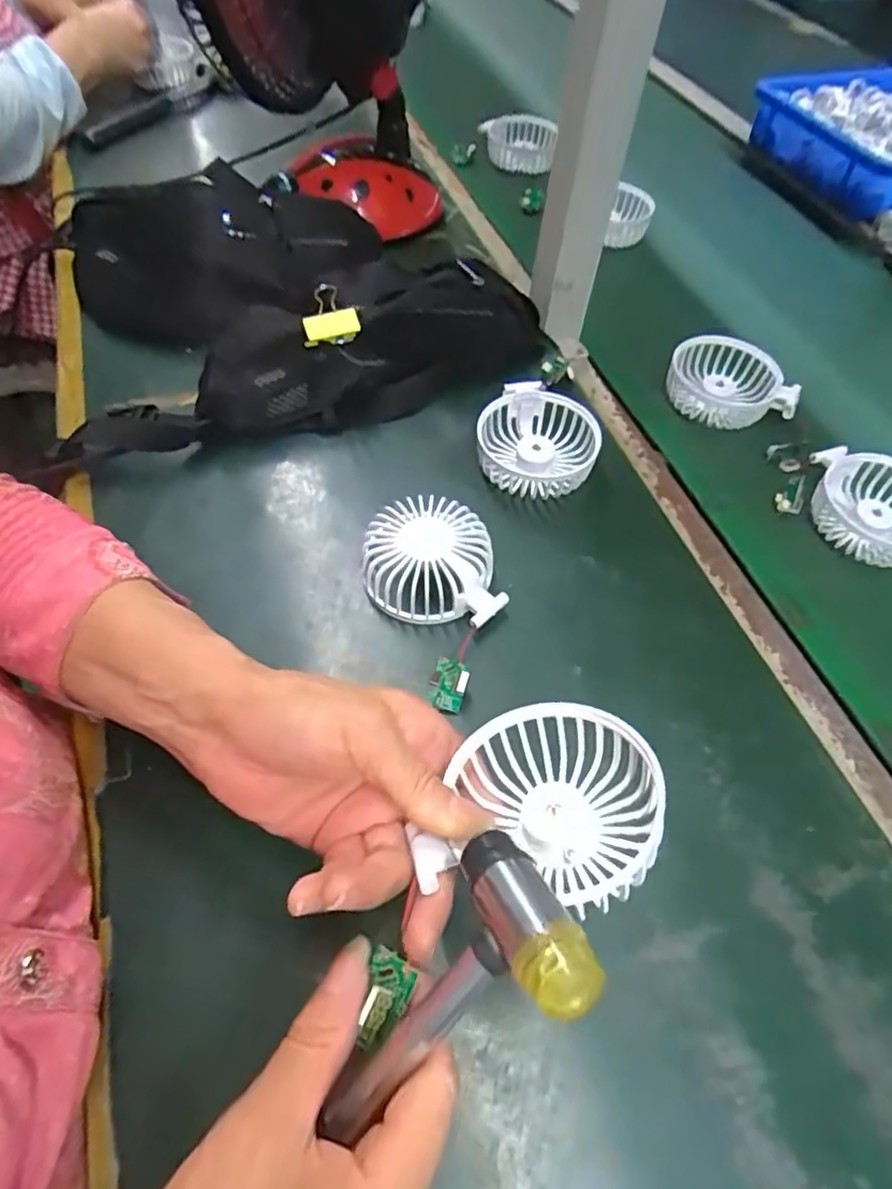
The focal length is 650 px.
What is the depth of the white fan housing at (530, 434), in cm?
50.2
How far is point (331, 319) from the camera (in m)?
0.479
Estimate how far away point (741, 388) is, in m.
0.537
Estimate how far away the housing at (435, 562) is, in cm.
43.1
